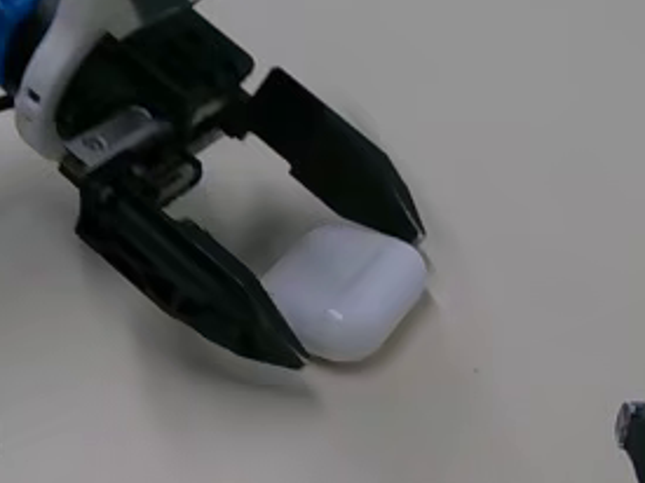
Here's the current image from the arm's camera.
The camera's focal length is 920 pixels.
Compute the norm of the vector from the case seen at (x=348, y=291) to the point at (x=484, y=423). 56 mm
Give me the direct distance from the point at (x=106, y=322) to the point at (x=639, y=409). 217 mm
depth of the case seen at (x=348, y=291) 277 mm
Work out how far the point at (x=94, y=343) is from the point at (x=24, y=252). 62 mm
What's the z-distance of the point at (x=24, y=252) from the camera? 328 mm
